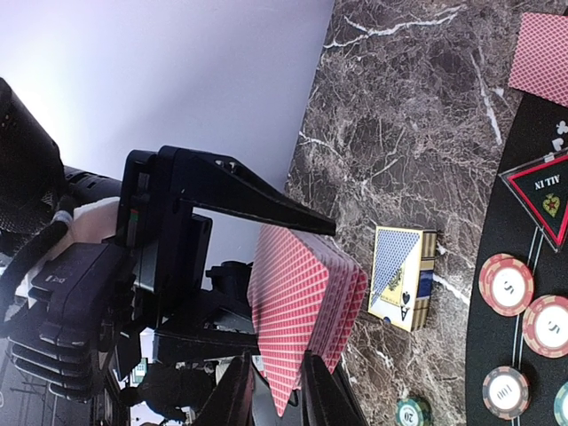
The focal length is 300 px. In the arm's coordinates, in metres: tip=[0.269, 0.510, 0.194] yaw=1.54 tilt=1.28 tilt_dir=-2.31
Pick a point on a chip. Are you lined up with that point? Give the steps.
Chip: pixel (506, 386)
Spot straight below the gripper: (276, 368)
Error right in the image ~ -0.002 m
Error up in the image ~ -0.053 m
Image right, in the arm's axes = (cos(yaw), sin(yaw)) = (cos(1.54), sin(1.54)) = (0.031, 1.000)
Image up, in the arm's axes = (-sin(yaw), cos(yaw)) = (-1.000, 0.031)
Move = error right * image right + error up * image up = -0.002 * (0.031, 1.000) + (-0.053) * (-1.000, 0.031) = (0.053, -0.004) m
Goal = tip + move = (0.269, 0.510) + (0.053, -0.004) = (0.322, 0.506) m
Length of the move = sqrt(0.053**2 + (-0.004)**2) = 0.053 m
Lined up (within 0.02 m)? 0.053 >= 0.02, so no
